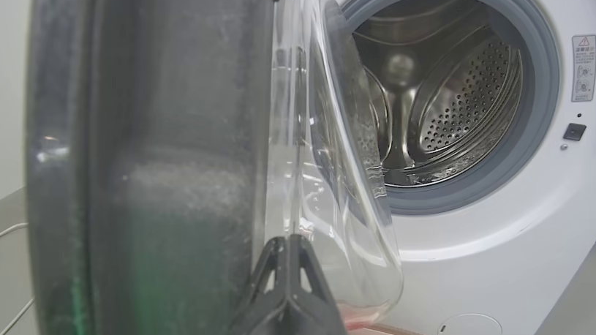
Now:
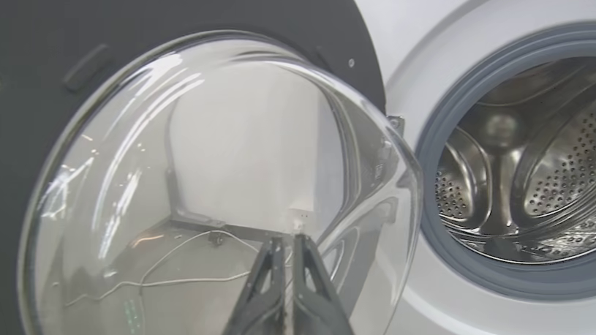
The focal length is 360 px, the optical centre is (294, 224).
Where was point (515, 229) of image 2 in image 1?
[411, 163]
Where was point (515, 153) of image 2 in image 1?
[412, 91]
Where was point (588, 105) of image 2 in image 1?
[475, 49]
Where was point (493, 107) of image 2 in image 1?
[394, 47]
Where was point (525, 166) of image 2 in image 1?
[420, 104]
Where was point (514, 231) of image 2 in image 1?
[411, 165]
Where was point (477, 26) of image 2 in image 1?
out of view
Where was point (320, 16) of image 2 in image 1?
out of view
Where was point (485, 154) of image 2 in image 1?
[386, 93]
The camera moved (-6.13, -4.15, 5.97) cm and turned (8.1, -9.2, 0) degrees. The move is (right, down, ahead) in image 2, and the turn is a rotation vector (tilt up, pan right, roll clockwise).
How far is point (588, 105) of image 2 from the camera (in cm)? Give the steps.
Match in image 1: (475, 49)
Lens distortion: too large to triangulate
Estimated depth ≈ 67.5 cm
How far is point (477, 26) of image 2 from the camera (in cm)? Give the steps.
Match in image 1: out of view, so can't triangulate
Estimated depth ≈ 39.3 cm
